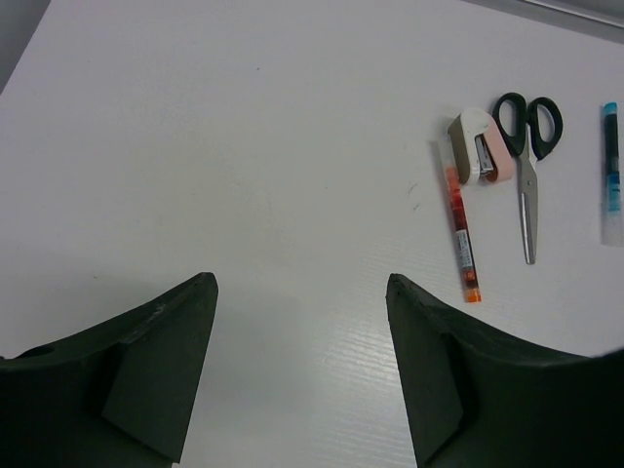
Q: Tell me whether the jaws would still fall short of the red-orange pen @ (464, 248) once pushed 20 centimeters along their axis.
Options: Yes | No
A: No
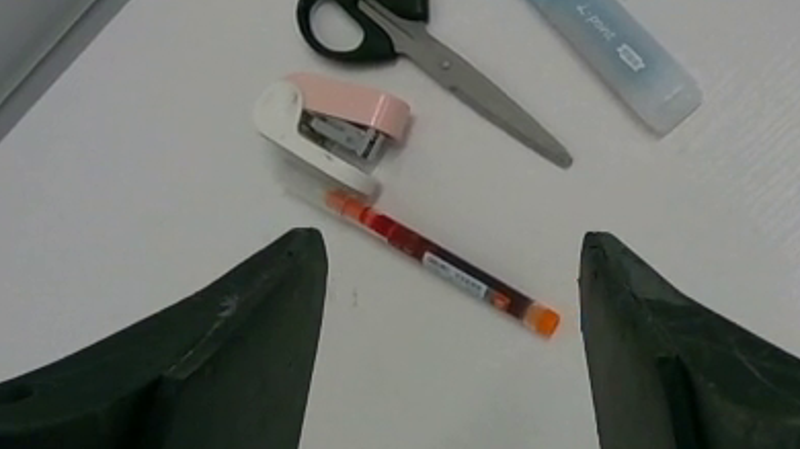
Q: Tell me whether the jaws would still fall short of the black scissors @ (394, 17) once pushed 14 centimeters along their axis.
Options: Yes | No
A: Yes
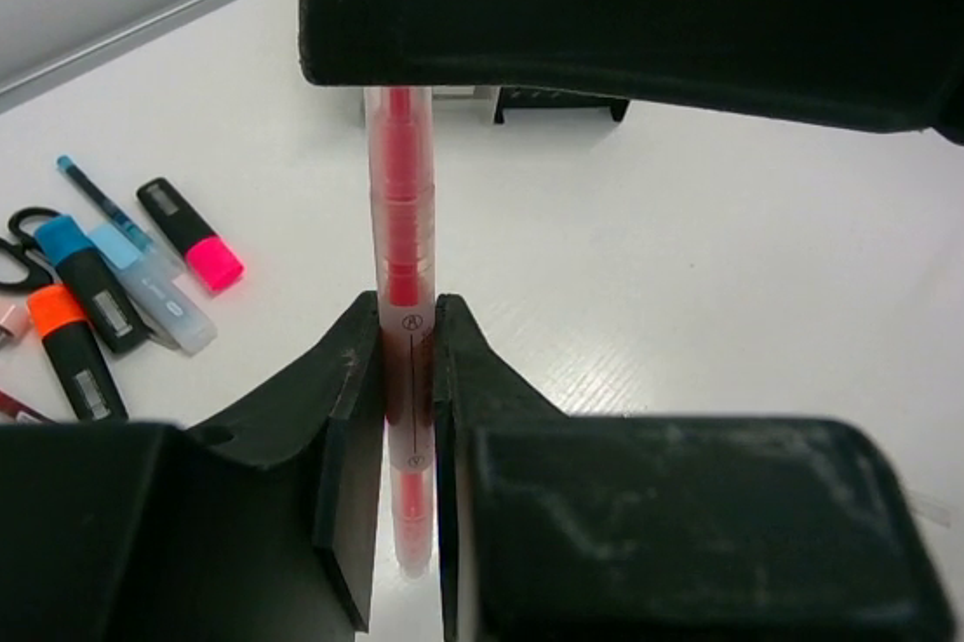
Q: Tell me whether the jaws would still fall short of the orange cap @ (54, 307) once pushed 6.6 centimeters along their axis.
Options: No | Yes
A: Yes
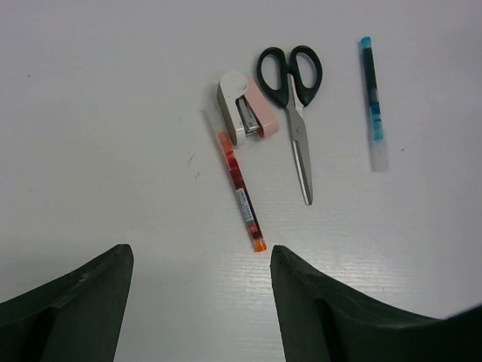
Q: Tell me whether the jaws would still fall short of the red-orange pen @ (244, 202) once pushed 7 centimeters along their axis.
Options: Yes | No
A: Yes
